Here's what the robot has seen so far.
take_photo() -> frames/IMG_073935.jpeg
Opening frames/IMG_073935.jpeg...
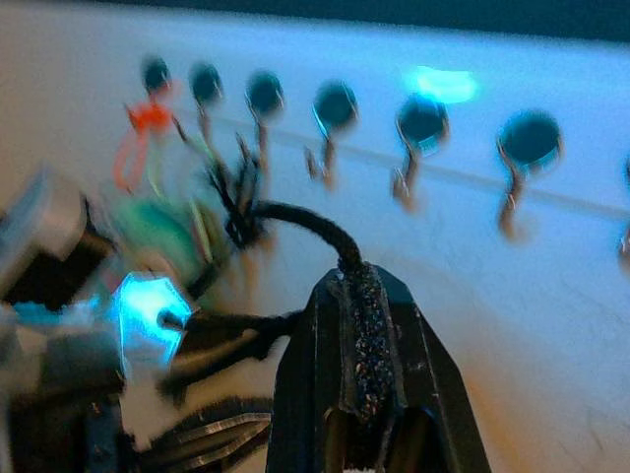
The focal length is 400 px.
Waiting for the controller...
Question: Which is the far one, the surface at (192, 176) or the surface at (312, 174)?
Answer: surface at (192, 176)

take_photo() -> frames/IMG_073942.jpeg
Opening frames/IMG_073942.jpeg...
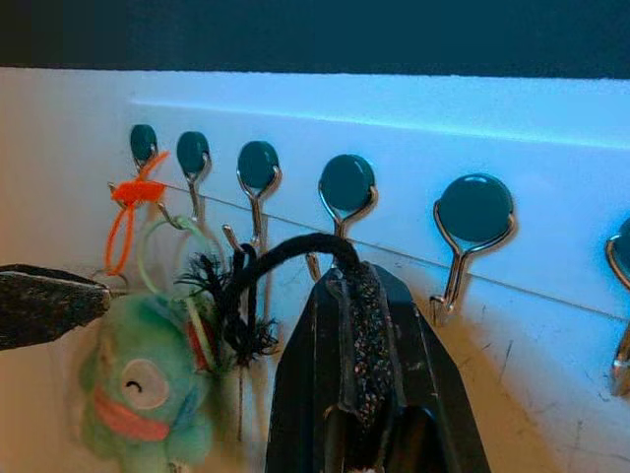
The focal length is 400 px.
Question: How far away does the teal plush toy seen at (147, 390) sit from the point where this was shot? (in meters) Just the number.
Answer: 0.165

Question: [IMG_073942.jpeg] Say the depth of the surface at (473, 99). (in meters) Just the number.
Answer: 0.104

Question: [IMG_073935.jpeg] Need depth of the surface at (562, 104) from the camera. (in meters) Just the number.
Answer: 0.151

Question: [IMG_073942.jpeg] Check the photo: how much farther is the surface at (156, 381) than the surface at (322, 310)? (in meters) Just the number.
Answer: 0.077

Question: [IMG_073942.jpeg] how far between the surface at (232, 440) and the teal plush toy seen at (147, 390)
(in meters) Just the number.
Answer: 0.045

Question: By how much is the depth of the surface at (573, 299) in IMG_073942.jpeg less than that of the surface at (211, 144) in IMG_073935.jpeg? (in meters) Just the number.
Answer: 0.139

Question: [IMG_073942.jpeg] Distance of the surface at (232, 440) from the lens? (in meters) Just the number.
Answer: 0.178

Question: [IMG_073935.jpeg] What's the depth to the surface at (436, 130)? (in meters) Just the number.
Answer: 0.174

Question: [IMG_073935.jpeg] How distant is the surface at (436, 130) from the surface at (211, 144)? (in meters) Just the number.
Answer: 0.131

